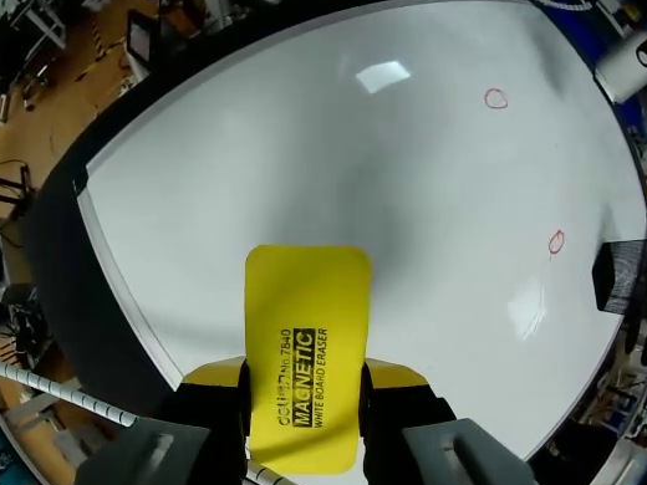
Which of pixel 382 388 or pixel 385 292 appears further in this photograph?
pixel 385 292

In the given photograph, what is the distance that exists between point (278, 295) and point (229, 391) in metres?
0.04

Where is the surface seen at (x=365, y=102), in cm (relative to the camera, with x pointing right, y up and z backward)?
(3.4, 10.9, -18.3)

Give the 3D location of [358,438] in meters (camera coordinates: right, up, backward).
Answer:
(0.016, -0.078, -0.083)

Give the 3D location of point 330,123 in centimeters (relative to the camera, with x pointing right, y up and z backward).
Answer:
(0.6, 8.7, -17.9)

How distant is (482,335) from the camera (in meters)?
0.18

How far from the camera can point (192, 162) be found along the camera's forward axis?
0.17m

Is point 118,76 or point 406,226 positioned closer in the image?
point 406,226

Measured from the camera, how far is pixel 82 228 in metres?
0.16

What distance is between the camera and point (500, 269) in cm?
18.4

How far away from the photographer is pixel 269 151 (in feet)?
0.57

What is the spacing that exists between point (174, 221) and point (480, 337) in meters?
0.26

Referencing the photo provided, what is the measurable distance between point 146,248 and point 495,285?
0.28m

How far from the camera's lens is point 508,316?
0.18 metres

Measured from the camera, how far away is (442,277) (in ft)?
0.59

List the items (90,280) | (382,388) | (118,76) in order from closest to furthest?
(382,388)
(90,280)
(118,76)

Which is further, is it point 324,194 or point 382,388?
point 324,194

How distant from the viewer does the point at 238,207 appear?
17.1cm

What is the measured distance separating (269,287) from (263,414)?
0.05 meters

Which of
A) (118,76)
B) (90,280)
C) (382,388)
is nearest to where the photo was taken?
(382,388)

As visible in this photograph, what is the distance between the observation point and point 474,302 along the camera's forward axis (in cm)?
18.0

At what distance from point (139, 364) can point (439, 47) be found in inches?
15.96

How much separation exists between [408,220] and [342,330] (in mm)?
115
